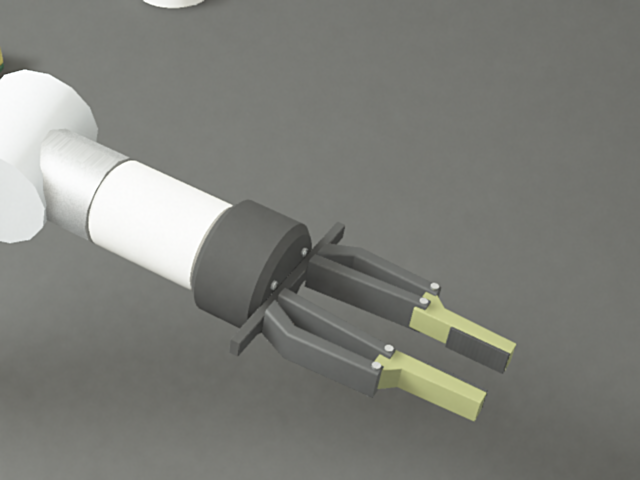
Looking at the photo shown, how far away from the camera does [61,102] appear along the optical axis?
28.41 inches

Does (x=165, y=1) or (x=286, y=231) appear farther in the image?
(x=165, y=1)

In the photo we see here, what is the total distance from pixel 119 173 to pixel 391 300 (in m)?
0.169

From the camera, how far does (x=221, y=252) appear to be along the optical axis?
0.652 meters

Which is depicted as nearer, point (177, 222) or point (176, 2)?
point (177, 222)

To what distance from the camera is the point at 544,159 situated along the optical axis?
1081 millimetres

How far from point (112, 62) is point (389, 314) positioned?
0.591m

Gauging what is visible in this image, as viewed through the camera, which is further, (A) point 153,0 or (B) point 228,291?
(A) point 153,0

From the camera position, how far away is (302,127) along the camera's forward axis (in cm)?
110.6

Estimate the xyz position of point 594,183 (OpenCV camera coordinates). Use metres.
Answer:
(0.239, -0.049, 1.059)

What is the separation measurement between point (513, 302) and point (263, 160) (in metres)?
0.263

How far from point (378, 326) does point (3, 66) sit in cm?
47.5

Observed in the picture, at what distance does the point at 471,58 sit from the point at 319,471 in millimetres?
514

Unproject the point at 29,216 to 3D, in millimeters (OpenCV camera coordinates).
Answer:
(-168, -14, 703)

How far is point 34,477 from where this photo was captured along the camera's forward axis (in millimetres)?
823

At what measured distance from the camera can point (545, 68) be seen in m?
1.182

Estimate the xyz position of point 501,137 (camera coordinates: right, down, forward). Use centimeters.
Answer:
(16.5, -9.3, 110.2)

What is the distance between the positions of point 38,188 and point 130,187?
0.054 m

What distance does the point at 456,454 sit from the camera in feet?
2.773

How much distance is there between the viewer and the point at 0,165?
68.1cm

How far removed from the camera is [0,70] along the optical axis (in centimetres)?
115.4
